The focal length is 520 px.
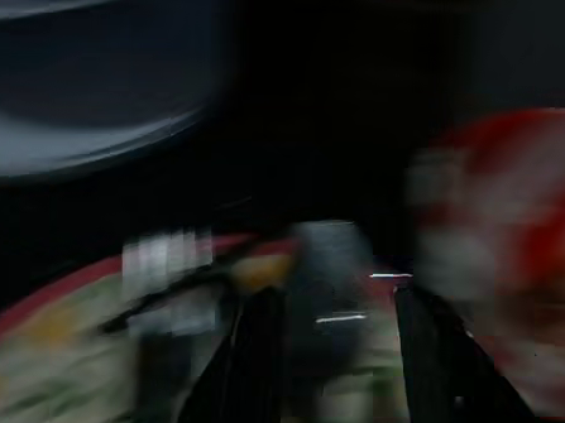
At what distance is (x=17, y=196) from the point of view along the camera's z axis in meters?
0.283

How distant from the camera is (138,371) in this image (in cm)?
19.1

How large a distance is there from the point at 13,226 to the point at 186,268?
10.1cm

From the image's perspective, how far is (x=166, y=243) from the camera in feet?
0.817

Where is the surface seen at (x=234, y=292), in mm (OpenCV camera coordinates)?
(-20, 35, 219)

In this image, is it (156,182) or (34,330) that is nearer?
(34,330)

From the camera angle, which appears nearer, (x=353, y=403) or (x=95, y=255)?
(x=353, y=403)

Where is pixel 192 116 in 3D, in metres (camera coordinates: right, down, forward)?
(-0.058, -0.061, 0.338)

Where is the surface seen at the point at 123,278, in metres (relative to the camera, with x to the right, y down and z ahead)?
(-0.069, 0.029, 0.225)

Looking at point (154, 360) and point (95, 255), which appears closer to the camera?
point (154, 360)

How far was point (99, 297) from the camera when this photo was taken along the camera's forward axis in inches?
8.57

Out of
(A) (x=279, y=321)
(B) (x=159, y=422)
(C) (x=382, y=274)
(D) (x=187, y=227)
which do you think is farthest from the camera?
(D) (x=187, y=227)

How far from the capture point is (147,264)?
0.769 ft

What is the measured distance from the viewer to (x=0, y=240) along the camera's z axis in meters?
0.254

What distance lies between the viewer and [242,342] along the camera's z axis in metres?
0.082

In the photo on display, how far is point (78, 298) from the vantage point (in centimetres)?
21.7

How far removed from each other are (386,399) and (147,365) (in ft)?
0.293

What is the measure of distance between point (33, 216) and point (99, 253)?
5.1 centimetres

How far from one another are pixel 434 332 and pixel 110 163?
0.839 ft

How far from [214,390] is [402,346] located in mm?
45

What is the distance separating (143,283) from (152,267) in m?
0.012

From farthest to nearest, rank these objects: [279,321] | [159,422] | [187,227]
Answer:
[187,227] > [159,422] > [279,321]

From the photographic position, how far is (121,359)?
0.195 meters
